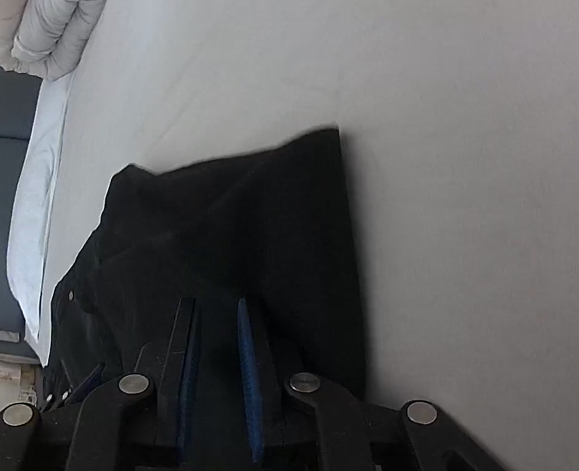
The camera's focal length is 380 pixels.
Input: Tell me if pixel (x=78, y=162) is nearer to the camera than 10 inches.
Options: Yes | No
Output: No
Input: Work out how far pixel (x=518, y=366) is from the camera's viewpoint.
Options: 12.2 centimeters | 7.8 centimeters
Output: 7.8 centimeters
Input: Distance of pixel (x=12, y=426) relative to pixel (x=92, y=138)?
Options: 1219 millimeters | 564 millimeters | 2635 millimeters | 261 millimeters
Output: 564 millimeters
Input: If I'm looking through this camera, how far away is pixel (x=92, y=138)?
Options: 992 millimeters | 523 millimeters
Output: 523 millimeters
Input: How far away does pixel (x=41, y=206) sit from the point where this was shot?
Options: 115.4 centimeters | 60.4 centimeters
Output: 115.4 centimeters
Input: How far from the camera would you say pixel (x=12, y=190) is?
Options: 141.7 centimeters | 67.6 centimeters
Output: 141.7 centimeters
